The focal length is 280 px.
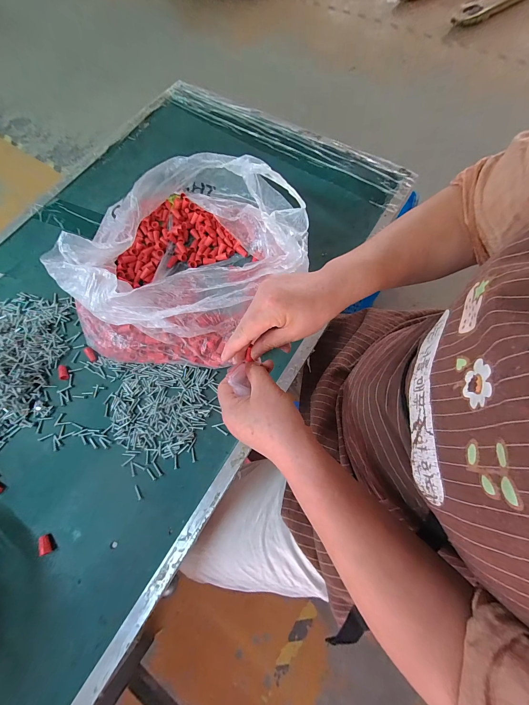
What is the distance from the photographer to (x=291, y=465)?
241mm

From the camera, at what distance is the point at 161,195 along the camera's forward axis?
484mm

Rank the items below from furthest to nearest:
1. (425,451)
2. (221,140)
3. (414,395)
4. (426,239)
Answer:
(221,140)
(426,239)
(414,395)
(425,451)

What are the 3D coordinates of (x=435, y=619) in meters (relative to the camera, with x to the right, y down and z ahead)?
(0.122, 0.191, 0.198)

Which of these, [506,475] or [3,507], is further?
[3,507]

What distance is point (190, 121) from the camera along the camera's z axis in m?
0.622

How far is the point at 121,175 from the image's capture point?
0.566m

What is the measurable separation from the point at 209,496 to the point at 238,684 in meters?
0.976

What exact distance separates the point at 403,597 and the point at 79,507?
38.7 cm

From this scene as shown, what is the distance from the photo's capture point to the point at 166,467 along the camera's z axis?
0.383 metres

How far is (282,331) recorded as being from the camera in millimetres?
290

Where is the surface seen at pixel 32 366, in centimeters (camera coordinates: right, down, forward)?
(-35.4, 2.1, 42.2)

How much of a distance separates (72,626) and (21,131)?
2689mm

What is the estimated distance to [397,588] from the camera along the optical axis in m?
0.210

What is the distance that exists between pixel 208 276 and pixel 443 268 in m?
0.278

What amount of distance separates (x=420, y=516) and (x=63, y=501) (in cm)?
43.7

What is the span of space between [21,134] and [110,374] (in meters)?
2.419

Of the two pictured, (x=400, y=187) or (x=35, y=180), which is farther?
(x=35, y=180)

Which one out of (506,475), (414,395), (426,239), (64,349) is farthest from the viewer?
(64,349)

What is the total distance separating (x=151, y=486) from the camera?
375mm

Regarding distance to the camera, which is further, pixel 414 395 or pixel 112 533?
pixel 112 533

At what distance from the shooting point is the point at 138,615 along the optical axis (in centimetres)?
33.1

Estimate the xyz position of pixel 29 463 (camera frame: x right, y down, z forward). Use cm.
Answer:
(-32.9, 15.5, 38.7)
